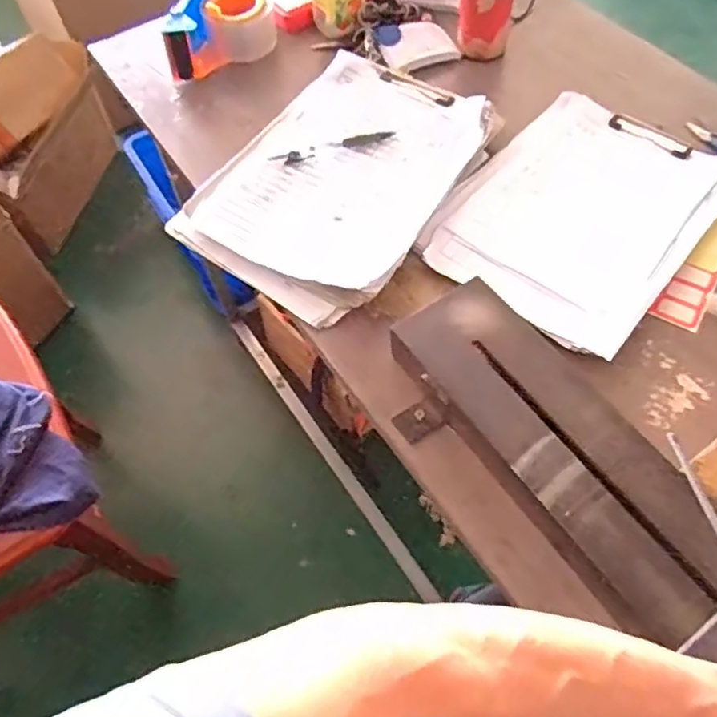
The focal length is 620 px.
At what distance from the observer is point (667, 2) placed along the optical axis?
176.9 cm

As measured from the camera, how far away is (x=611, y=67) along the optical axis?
77.8 cm

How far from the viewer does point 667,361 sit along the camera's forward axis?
1.855 feet

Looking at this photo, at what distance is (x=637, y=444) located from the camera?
0.483 m

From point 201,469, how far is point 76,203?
76.1cm

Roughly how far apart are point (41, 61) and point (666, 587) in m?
1.475

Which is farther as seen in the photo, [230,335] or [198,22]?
[230,335]

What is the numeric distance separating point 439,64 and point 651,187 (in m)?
0.312

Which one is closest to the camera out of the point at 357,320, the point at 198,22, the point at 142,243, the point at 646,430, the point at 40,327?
the point at 646,430

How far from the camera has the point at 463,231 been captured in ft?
2.109

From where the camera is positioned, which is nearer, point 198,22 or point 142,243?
point 198,22

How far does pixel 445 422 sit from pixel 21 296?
107.5cm

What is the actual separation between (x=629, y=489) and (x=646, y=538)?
0.124 ft

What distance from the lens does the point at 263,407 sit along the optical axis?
1250 mm

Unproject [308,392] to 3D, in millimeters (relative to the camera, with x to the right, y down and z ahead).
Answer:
(-94, 63, 1186)

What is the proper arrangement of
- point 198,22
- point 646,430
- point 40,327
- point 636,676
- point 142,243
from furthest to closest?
point 142,243 → point 40,327 → point 198,22 → point 646,430 → point 636,676

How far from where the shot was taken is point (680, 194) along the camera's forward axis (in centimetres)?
64.3

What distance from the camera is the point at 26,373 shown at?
900 mm

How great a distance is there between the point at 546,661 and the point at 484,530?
0.748 ft

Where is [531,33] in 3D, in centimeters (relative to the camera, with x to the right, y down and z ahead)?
(22.7, -42.8, 81.0)

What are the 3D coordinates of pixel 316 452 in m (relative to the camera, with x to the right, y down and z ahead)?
(-0.080, 0.177, 1.186)

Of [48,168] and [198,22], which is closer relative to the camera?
[198,22]

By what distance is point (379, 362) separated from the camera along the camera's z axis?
0.581 metres
